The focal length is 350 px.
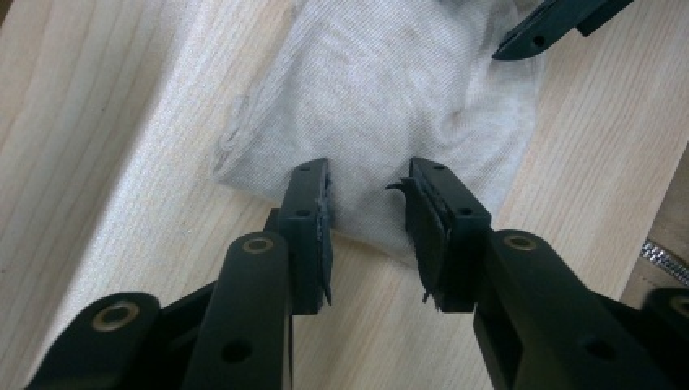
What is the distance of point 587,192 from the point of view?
0.129m

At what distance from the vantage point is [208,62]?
0.356 ft

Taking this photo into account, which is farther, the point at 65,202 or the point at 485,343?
the point at 65,202

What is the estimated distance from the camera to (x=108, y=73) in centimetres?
10.4

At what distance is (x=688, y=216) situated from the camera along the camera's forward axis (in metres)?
0.142

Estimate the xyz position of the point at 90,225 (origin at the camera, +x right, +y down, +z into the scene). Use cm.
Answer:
(-7.6, 0.9, 10.4)

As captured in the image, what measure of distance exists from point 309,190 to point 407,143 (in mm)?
36

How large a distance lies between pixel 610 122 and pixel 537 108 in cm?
3.1

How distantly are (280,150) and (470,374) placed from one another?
0.102 m

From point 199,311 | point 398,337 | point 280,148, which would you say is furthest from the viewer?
point 398,337

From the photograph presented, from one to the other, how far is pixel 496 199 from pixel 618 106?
2.56 inches

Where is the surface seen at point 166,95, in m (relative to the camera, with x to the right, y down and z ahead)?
(-0.054, -0.031, 0.107)

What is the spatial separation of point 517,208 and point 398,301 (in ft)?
0.175

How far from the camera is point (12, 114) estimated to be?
0.101 m

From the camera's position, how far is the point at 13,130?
0.101 m

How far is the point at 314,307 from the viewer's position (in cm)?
7.8

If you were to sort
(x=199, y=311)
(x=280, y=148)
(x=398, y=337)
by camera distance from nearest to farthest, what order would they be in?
(x=199, y=311)
(x=280, y=148)
(x=398, y=337)

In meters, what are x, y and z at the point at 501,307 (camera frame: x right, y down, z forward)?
(0.030, 0.022, 0.067)

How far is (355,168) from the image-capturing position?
10.1cm

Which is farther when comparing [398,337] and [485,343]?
[398,337]

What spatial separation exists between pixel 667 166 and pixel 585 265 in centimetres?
5.0

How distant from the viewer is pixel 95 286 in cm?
10.5
